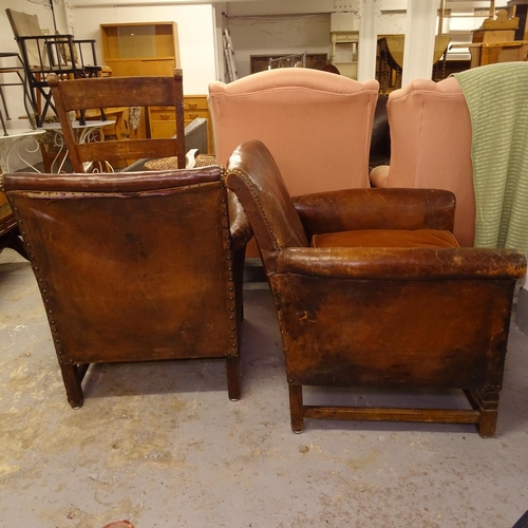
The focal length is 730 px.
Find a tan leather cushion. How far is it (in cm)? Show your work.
Pixel: (385, 239)
Edges: (312, 239), (455, 239)
Apparent size = 455 - 312 = 143 px
True size ~ 49.7 cm
Distance = focal length * true size / apparent size = 730 * 49.7 / 143 = 253.7 cm
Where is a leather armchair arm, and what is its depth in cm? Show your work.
Pixel: (402, 262)
Edges: (278, 262), (525, 264)
Apparent size = sqrt((525 - 278)**2 + (264 - 262)**2) = 247 px
True size ~ 69.3 cm
Distance = focal length * true size / apparent size = 730 * 69.3 / 247 = 204.8 cm
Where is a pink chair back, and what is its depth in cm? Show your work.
Pixel: (300, 125)
Edges: (209, 99), (368, 144)
Apparent size = sqrt((368 - 209)**2 + (144 - 99)**2) = 165 px
True size ~ 63.9 cm
Distance = focal length * true size / apparent size = 730 * 63.9 / 165 = 282.7 cm
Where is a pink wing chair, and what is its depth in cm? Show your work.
Pixel: (432, 147)
Edges: (413, 81), (462, 244)
Apparent size = sqrt((462 - 413)**2 + (244 - 81)**2) = 170 px
True size ~ 63.9 cm
Distance = focal length * true size / apparent size = 730 * 63.9 / 170 = 274.4 cm
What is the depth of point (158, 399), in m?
2.445
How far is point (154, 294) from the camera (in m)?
2.261
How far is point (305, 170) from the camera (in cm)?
293.0
